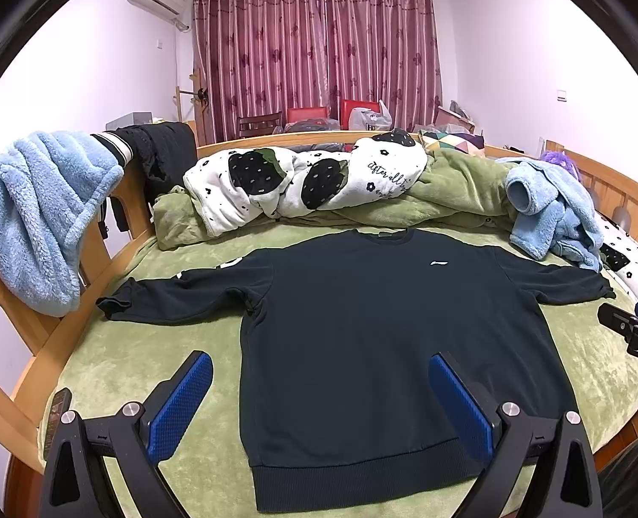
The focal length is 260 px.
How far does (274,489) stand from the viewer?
18.8cm

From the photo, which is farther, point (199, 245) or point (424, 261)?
point (199, 245)

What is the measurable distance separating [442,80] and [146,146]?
8.905 feet

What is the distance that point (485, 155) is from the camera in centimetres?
99.4

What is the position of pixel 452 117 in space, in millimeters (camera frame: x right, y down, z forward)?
(1170, -1283, 1860)

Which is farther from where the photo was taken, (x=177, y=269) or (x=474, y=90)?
(x=474, y=90)

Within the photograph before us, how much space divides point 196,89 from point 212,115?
1.241 feet

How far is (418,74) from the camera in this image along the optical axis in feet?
6.455

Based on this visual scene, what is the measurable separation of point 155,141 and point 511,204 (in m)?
1.110

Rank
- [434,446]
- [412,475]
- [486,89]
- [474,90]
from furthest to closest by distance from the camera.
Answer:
[474,90] → [486,89] → [434,446] → [412,475]

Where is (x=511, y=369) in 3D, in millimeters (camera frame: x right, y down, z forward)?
(301, 166, 299)

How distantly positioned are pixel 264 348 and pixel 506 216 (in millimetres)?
839

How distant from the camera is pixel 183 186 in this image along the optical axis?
2.473ft

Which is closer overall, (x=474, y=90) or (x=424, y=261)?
(x=424, y=261)

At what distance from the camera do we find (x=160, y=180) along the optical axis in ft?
2.168

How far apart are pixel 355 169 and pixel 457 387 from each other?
686mm

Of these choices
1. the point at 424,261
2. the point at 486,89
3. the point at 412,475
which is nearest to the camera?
the point at 412,475

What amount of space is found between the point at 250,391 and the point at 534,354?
46.3 centimetres

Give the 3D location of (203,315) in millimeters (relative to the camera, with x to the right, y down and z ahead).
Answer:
(-214, 101, 441)

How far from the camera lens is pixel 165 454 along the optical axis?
0.057 meters

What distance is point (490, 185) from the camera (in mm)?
645

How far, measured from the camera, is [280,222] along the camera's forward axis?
83.6 centimetres

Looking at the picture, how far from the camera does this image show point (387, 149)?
72.2 cm
